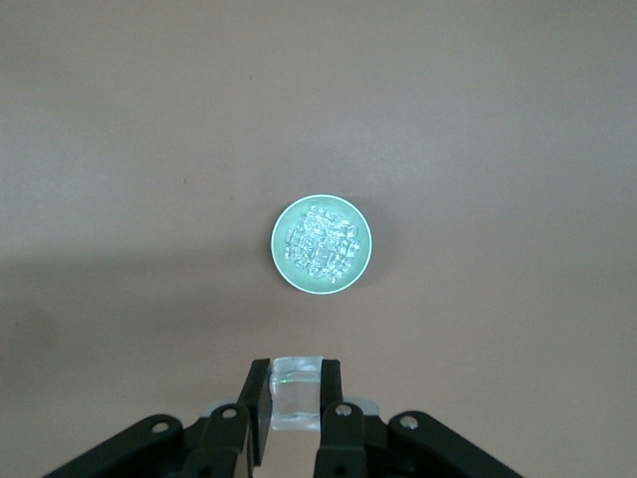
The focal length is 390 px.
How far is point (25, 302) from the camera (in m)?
0.577
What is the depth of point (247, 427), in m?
0.111
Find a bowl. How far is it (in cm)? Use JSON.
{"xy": [293, 218], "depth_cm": 54.3}
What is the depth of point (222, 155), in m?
0.554
